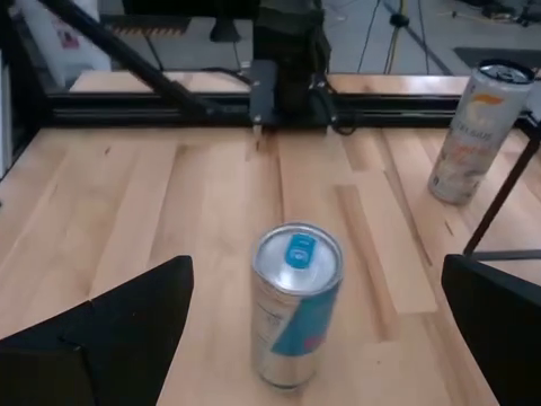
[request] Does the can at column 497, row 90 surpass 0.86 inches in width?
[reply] Yep.
